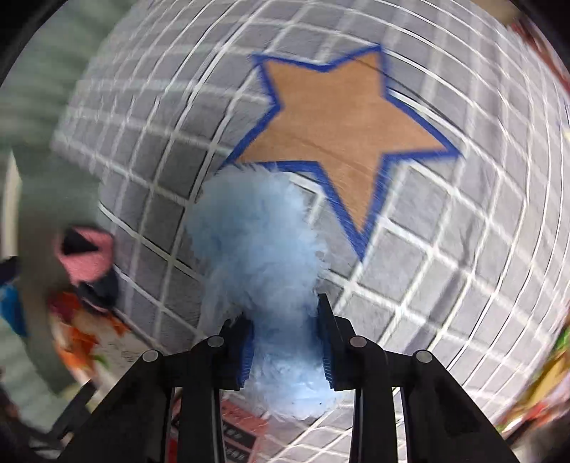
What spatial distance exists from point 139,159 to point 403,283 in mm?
217

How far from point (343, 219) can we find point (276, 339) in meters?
0.074

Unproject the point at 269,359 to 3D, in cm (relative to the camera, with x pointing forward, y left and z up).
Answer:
(9.9, 0.9, -5.8)

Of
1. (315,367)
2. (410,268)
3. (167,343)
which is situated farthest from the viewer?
(167,343)

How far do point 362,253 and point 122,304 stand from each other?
210 mm

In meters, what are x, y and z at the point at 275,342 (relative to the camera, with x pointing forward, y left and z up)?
(0.100, 0.006, -0.049)

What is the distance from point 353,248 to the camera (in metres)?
0.122

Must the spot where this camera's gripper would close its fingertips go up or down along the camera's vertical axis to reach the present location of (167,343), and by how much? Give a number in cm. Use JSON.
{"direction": "down", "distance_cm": 4.8}

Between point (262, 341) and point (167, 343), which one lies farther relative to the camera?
point (167, 343)

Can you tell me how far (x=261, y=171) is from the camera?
127 millimetres

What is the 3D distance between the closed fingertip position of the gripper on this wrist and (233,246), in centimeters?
4.8

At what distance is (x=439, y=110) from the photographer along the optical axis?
10.2cm

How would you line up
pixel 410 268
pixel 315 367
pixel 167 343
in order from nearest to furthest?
pixel 315 367 → pixel 410 268 → pixel 167 343

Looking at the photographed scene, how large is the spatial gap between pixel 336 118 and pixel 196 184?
10.0 cm

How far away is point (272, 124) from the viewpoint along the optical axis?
0.124m

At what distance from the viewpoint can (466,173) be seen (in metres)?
0.103

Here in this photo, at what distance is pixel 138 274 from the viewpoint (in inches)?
5.99

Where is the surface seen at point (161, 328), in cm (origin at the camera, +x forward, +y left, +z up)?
(15.2, 10.5, -7.1)

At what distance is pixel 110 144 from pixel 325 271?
232 mm

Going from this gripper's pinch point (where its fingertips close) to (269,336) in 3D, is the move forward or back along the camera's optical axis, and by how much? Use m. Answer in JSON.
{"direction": "back", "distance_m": 0.028}

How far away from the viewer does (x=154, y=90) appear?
13.8 cm

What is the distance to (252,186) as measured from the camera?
0.416 feet

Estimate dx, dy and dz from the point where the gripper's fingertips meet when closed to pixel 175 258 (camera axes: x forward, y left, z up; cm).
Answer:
(1.4, 8.1, 2.6)

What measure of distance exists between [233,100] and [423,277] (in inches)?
6.73

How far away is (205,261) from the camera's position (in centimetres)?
13.8

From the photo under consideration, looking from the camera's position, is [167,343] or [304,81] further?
[167,343]

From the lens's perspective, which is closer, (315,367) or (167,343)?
(315,367)
